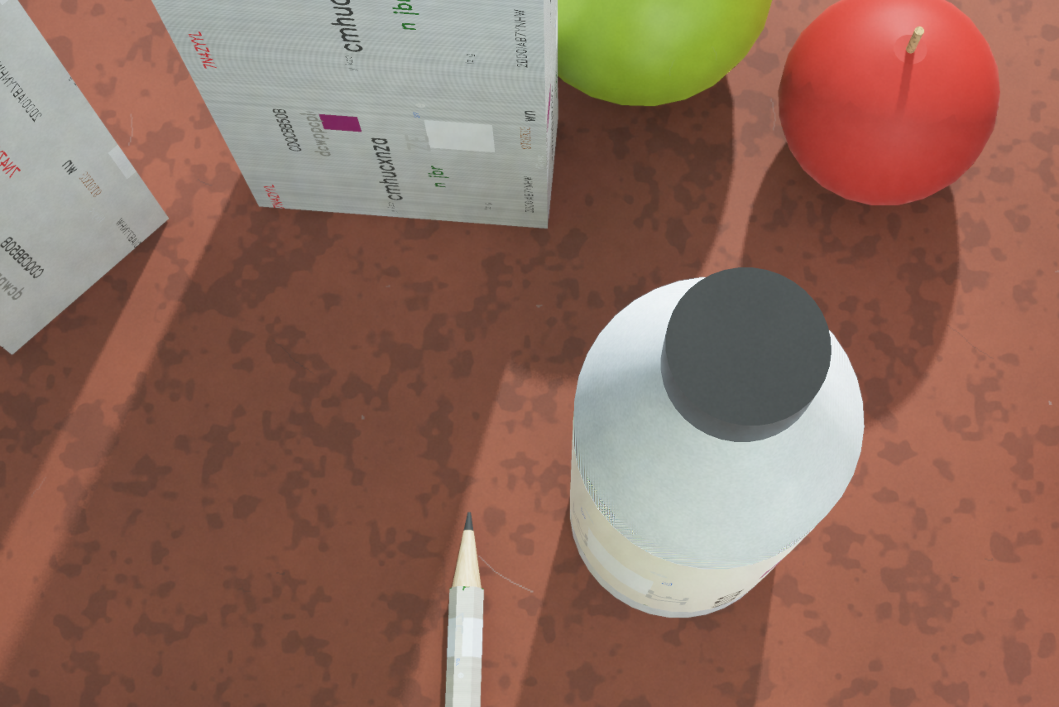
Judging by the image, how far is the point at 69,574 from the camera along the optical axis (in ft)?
1.360

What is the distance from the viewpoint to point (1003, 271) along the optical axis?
0.435 metres

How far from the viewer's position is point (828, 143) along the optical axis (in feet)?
1.324

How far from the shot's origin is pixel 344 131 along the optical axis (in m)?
0.386

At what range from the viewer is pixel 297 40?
34.0 centimetres

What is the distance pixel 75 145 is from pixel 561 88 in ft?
0.508

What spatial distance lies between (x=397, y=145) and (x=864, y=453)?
163 mm

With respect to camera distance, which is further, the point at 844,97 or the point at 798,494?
the point at 844,97

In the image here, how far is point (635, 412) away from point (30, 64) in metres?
0.171

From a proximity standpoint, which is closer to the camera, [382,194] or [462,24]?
[462,24]

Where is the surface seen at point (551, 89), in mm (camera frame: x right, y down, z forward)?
(6, -72, 388)

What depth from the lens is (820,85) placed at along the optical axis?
40.1cm

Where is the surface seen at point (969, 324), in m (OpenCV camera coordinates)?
(0.133, -0.009, 0.431)

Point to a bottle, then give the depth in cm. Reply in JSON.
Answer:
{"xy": [709, 440], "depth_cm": 27.3}

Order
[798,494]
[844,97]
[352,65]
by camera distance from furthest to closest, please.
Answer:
[844,97], [352,65], [798,494]

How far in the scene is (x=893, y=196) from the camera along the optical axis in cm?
41.2

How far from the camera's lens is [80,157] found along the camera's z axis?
1.260 ft

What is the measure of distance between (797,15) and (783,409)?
24.3 cm
